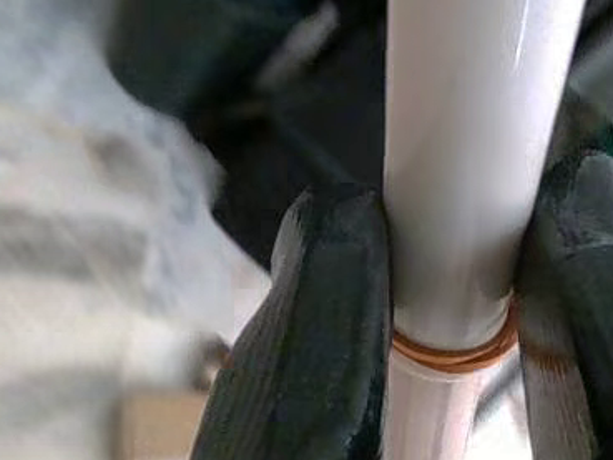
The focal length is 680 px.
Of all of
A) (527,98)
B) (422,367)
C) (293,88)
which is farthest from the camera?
(293,88)

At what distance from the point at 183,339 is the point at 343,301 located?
86.8 centimetres

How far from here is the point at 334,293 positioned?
71 mm

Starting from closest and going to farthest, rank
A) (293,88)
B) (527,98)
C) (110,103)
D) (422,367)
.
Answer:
(527,98) < (422,367) < (293,88) < (110,103)

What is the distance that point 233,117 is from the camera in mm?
1046

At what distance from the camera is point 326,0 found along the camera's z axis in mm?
994

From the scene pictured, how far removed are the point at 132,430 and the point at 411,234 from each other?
0.76 m

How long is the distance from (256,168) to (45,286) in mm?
295

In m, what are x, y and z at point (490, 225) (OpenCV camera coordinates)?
(0.023, -0.001, 0.083)

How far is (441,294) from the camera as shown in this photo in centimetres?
9.4

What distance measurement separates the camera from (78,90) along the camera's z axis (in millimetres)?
1015

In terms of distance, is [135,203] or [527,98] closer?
[527,98]

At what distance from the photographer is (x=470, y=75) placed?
6.9 cm

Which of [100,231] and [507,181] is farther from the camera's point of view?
[100,231]

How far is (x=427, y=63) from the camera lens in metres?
0.07

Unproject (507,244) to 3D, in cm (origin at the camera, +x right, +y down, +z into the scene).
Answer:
(2.7, 0.2, 8.7)

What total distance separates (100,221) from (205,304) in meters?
0.18

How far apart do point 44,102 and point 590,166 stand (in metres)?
0.99

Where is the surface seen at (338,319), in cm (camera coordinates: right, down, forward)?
(0.3, 0.9, 6.8)

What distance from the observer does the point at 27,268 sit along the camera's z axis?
2.852 ft

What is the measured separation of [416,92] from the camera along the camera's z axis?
0.242ft

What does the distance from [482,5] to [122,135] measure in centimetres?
99.9
